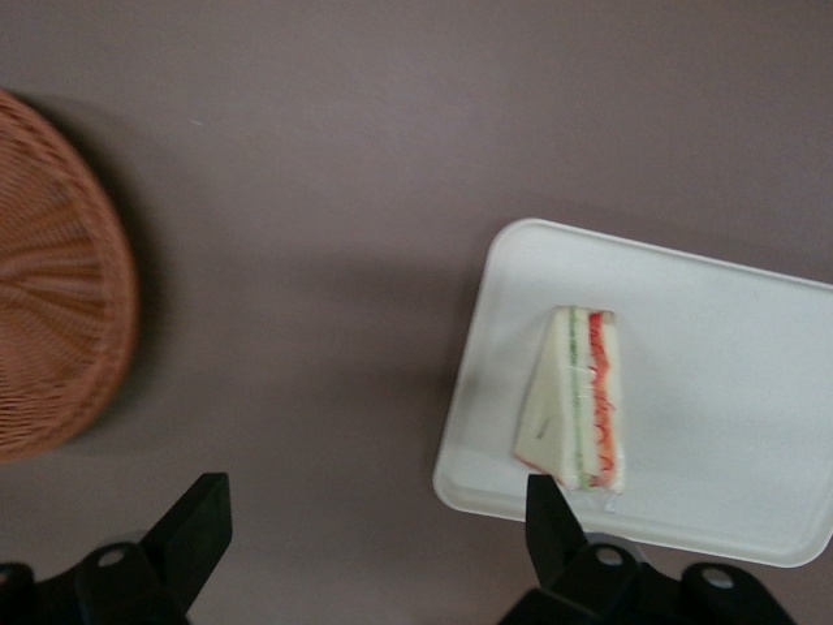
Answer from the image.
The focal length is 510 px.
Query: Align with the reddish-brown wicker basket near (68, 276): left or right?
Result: left
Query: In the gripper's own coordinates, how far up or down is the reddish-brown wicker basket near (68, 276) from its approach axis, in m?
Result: up 0.046 metres
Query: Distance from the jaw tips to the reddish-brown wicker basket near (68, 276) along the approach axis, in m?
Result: about 0.244 metres
